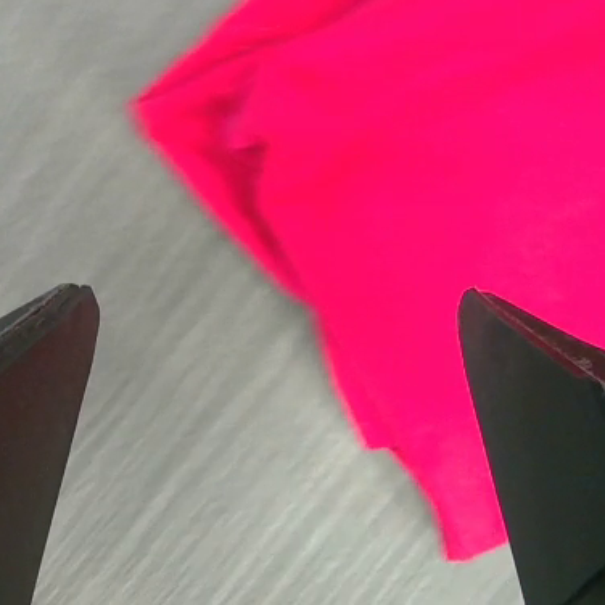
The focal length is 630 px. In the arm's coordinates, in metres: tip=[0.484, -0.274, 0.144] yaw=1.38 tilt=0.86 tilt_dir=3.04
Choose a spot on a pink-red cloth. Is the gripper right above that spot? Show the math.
Pink-red cloth: at (544, 113)
Going straight down, the gripper lands at: (304, 263)
Error right in the image ≈ 0.087 m
Error up in the image ≈ 0.056 m
Image right, in the arm's axes = (cos(yaw), sin(yaw)) = (cos(1.38), sin(1.38)) = (0.190, 0.982)
Image up, in the arm's axes = (-sin(yaw), cos(yaw)) = (-0.982, 0.190)
Move = error right * image right + error up * image up = 0.087 * (0.190, 0.982) + 0.056 * (-0.982, 0.190) = (-0.038, 0.096) m
New position = tip + move = (0.484, -0.274) + (-0.038, 0.096) = (0.446, -0.178) m
Length of the move = sqrt((-0.038)^2 + 0.096^2) = 0.103 m
Lined up (within 0.02 m)? 0.103 >= 0.02, so no
